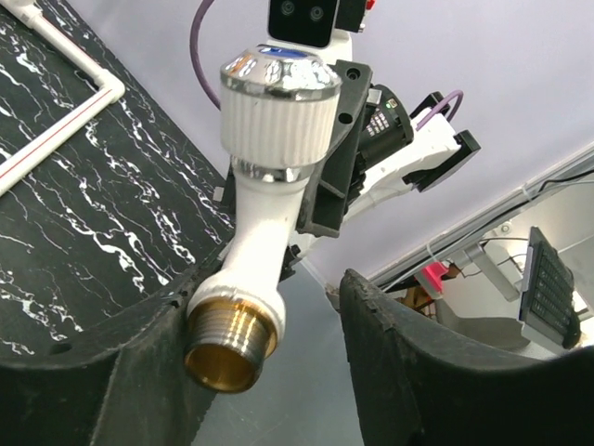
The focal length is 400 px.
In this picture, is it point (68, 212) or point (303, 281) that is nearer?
point (68, 212)

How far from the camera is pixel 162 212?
0.650 metres

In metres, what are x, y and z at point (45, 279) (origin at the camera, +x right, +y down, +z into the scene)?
(-0.279, 0.062, 0.428)

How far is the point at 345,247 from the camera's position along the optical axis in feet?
2.995

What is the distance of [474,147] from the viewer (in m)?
0.493

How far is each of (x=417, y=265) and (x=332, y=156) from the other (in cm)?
68.8

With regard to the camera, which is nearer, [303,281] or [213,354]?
[213,354]

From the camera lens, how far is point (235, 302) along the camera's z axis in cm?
10.4

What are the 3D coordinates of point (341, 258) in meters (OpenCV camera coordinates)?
(0.100, 0.082, 0.923)

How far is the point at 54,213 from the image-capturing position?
486mm

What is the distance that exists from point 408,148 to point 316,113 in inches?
14.36

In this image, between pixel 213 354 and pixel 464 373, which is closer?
pixel 464 373

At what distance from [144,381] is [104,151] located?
2.052 ft

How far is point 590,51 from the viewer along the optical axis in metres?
0.681

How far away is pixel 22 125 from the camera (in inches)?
20.63

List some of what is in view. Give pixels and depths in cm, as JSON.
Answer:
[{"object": "worktop", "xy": [32, 232], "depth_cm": 44.8}, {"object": "ribbed knob", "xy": [280, 130], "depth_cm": 11.9}, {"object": "white faucet", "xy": [264, 232], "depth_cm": 13.2}]

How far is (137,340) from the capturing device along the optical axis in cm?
7.8

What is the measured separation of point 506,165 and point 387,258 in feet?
0.977
